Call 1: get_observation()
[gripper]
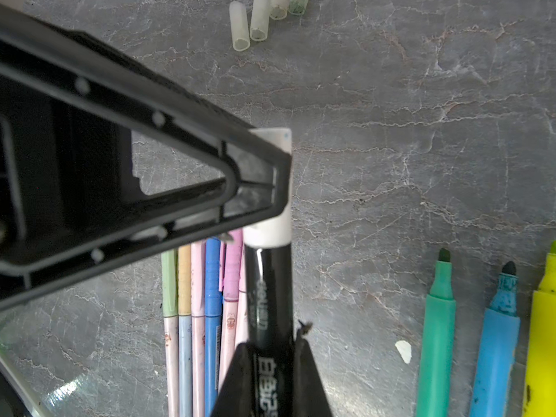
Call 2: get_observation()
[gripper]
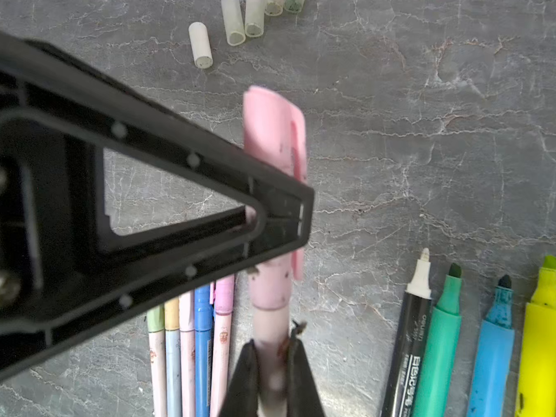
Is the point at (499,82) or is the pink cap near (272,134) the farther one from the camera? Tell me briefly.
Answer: Farther: the point at (499,82)
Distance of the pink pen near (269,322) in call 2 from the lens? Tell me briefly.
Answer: Roughly 8.4 cm from the viewpoint.
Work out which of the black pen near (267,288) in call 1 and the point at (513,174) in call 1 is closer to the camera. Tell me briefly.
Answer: The black pen near (267,288) in call 1 is nearer.
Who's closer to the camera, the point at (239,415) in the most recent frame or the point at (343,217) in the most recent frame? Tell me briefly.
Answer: The point at (239,415) in the most recent frame, it seems.
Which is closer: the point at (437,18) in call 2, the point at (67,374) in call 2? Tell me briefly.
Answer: The point at (437,18) in call 2 is the nearer one.
